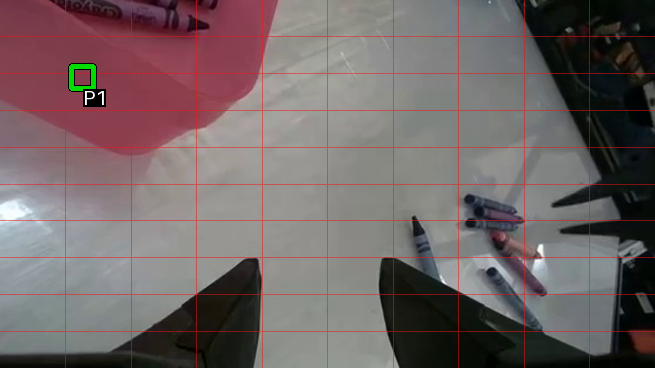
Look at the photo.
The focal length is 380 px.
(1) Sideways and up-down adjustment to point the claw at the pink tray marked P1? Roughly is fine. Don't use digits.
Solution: seventy-one millimetres to the left, fifty-four millimetres up
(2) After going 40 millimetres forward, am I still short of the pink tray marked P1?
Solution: no
